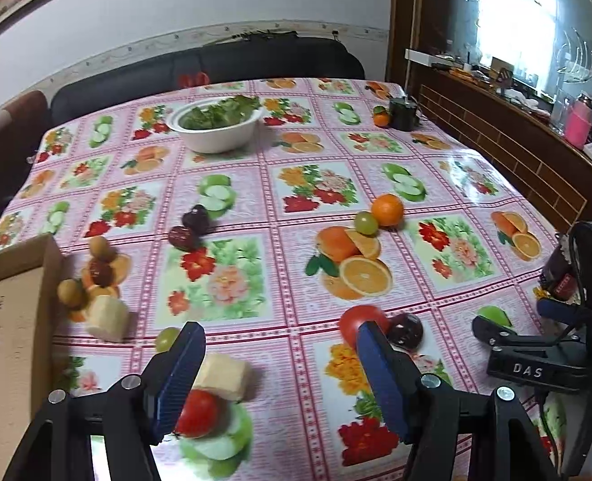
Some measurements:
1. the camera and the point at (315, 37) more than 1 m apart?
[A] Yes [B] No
A
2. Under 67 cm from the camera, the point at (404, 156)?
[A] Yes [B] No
A
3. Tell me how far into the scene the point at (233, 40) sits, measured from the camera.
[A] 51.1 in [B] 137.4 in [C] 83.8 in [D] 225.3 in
A
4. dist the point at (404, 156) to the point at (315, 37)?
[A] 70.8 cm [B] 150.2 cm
B
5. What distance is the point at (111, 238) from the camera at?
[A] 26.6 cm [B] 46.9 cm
A
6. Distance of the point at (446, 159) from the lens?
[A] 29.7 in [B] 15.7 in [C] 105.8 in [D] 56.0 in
B
